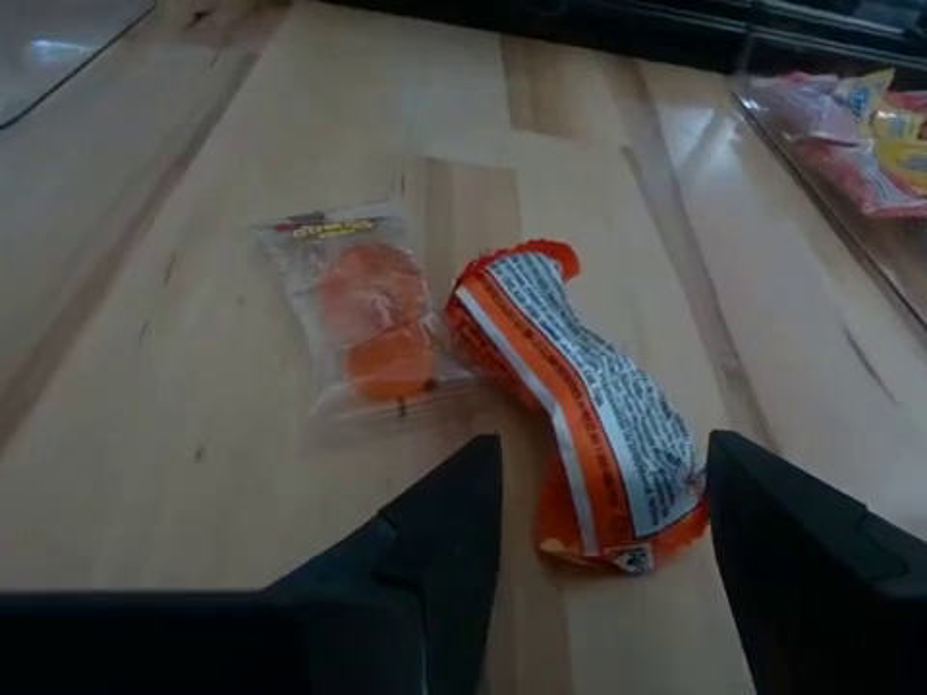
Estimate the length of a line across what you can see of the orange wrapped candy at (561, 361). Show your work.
True span ≈ 7.1 cm
Endpoints: (512, 246), (650, 569)
Apparent span = √((650 − 512)² + (569 − 246)²) = 351 px
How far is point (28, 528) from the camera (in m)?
0.095
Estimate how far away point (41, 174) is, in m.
0.156
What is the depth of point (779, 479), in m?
0.083
